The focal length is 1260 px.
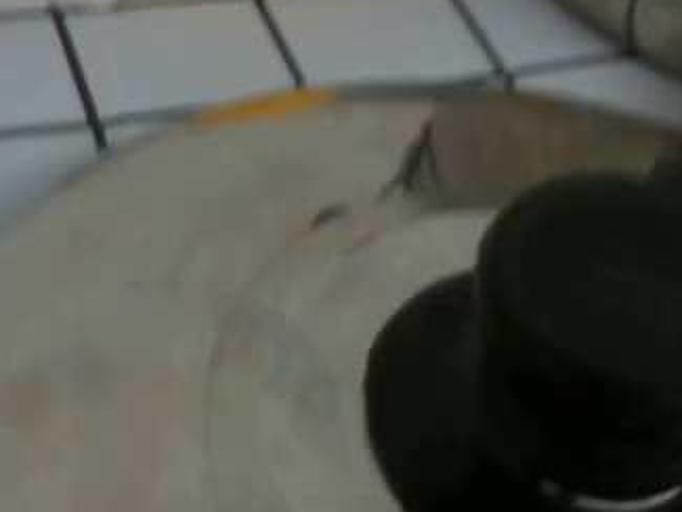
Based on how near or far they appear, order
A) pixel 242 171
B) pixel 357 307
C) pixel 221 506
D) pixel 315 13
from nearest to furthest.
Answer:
pixel 221 506
pixel 357 307
pixel 242 171
pixel 315 13

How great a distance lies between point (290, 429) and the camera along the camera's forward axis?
0.158 meters

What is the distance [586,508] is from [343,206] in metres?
0.065

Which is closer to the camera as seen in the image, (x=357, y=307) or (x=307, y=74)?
(x=357, y=307)

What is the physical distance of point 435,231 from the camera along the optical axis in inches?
7.32

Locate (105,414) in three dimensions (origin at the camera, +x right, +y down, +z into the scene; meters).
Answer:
(-0.030, 0.020, 0.161)

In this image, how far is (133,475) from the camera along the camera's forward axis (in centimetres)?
15.5

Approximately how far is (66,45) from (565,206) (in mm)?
161

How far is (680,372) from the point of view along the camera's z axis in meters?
0.133

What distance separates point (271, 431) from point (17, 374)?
3.7cm

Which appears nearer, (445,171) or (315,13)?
(445,171)

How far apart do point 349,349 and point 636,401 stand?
0.046 metres

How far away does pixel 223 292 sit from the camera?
17.7cm

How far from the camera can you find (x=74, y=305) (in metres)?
0.176

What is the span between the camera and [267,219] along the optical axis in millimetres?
190

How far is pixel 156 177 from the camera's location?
0.659 ft

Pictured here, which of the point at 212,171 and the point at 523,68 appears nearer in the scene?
the point at 212,171

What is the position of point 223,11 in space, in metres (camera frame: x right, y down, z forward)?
(-0.027, -0.056, 0.297)

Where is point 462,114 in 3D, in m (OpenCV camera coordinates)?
(0.020, -0.024, 0.219)

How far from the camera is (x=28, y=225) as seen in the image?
192 mm

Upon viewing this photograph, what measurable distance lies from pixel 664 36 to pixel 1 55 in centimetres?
14.9

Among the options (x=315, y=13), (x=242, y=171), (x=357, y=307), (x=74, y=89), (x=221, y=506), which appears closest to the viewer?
(x=221, y=506)

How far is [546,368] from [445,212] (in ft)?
0.190
